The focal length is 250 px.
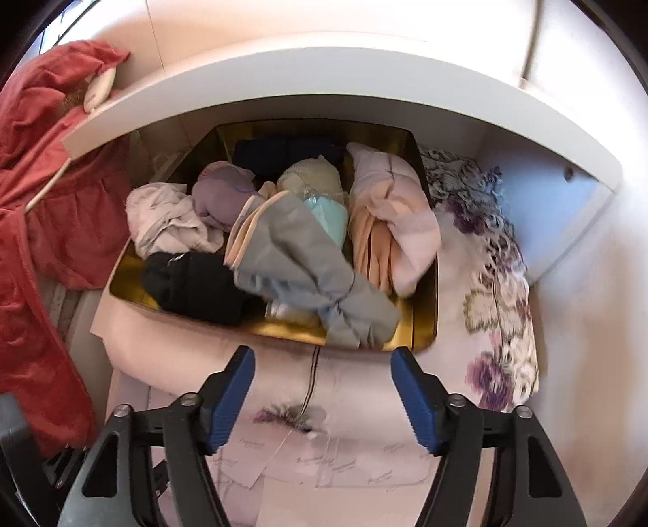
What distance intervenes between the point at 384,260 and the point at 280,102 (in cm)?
31.9

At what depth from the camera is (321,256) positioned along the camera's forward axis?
0.516ft

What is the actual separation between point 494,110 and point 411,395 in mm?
160

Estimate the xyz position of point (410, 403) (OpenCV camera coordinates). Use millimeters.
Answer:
(35, 50, 84)

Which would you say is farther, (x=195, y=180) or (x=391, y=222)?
(x=195, y=180)

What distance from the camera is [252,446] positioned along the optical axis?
0.822 feet

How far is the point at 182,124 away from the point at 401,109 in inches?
15.32

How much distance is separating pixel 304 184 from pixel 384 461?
32.1cm

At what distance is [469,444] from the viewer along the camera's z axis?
0.159 feet

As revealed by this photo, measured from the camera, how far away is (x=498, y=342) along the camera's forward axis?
0.187m

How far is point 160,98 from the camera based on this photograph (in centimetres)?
11.3

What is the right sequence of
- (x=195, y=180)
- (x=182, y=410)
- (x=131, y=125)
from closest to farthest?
(x=182, y=410)
(x=131, y=125)
(x=195, y=180)

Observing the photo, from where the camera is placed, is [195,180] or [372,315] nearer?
[372,315]

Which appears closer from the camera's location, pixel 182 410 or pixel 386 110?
pixel 182 410

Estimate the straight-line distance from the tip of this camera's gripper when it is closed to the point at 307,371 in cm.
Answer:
7.6

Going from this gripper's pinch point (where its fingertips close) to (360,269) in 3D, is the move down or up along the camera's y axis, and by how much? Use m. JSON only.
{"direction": "up", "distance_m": 0.042}

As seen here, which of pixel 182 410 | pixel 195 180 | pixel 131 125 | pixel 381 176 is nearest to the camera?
pixel 182 410

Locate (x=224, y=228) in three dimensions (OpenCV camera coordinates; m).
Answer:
(-0.081, -0.041, 0.196)

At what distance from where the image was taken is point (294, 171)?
0.736ft

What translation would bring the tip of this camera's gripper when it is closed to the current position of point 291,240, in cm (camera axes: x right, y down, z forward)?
(-1.9, -5.8, 2.1)

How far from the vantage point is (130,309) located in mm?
221

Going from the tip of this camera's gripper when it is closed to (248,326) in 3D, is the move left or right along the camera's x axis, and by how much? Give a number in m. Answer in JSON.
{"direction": "left", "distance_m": 0.063}

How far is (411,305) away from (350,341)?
7.1cm

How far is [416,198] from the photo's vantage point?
0.190 m

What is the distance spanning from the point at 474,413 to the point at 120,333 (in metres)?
0.312

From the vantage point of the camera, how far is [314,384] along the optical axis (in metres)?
0.188

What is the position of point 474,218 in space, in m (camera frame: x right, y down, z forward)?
(0.194, -0.073, 0.264)
